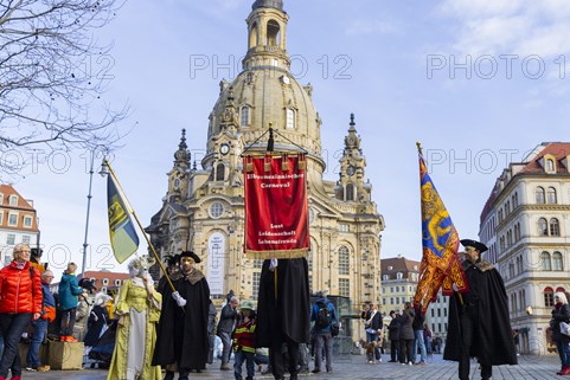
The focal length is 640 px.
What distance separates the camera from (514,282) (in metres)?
55.9

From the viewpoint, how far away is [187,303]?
9721 millimetres

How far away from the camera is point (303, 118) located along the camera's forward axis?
251ft

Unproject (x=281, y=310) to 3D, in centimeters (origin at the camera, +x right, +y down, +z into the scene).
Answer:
(-5, 176, 939)

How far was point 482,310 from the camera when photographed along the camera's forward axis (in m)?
9.16

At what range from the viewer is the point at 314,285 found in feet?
219

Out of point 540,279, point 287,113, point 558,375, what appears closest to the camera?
point 558,375

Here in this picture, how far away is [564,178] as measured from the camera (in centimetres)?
5325

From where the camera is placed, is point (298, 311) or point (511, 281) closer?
point (298, 311)

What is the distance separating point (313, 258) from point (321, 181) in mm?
12821

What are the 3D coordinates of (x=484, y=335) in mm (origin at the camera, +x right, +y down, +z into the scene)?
(2846, 2084, 9095)

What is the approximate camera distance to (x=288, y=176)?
9841 mm

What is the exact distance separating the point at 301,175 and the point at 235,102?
69170 mm

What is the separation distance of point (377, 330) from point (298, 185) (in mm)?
13796

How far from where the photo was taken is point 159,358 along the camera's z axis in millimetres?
9565

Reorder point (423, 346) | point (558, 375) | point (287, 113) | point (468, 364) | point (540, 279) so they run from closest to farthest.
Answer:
point (468, 364) → point (558, 375) → point (423, 346) → point (540, 279) → point (287, 113)

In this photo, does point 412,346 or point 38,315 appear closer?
point 38,315

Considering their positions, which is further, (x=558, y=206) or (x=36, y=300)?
(x=558, y=206)

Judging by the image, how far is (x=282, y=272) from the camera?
9.62m

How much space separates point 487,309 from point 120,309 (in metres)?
5.48

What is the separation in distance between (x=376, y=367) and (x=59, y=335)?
9.17 meters

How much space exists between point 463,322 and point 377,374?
555cm

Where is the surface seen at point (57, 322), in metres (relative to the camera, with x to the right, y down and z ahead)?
(-5.19, 3.03, 14.83)
